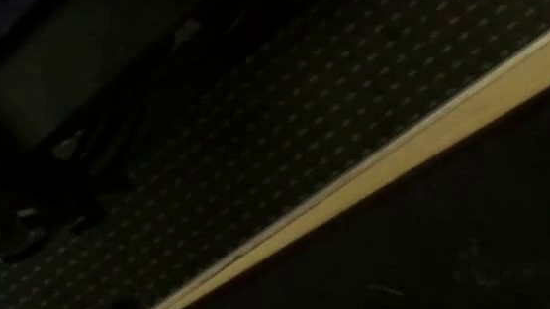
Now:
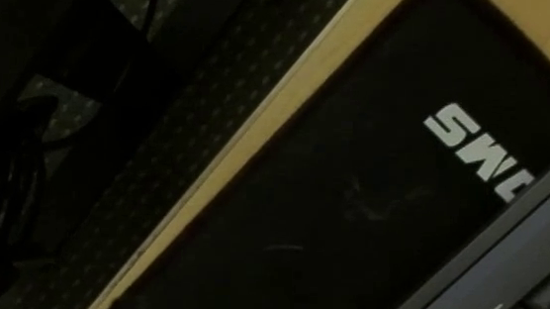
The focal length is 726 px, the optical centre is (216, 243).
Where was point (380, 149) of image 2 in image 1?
[508, 217]
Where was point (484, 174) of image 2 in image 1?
out of view
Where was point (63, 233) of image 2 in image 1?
[139, 139]
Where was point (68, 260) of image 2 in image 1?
[138, 166]
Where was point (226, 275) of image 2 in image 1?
[316, 300]
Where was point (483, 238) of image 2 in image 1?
out of view
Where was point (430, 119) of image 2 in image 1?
out of view
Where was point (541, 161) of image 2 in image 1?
out of view
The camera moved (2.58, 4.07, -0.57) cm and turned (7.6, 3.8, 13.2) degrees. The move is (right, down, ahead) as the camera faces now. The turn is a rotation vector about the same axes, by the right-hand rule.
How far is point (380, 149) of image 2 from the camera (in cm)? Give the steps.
Match in image 1: (508, 217)
Lens distortion: small
With the camera's turn undone = (508, 217) rotated by (-7.6, -3.8, -13.2) degrees = (451, 253)
Parallax in y = 253 − 149 = 104 px
Pixels from centre = 253 − 243 = 10 px
Depth = (focal length × move down − pixels from centre × move ahead) ÷ parallax = (726 × 4.07 − 10 × (-0.57)) ÷ 104 = (2954.82 − (-5.7)) ÷ 104 = 2960.52 ÷ 104 = 28.5 cm
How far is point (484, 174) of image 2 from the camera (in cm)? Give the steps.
Match in image 1: out of view, so can't triangulate
Estimated depth ≈ 28.1 cm
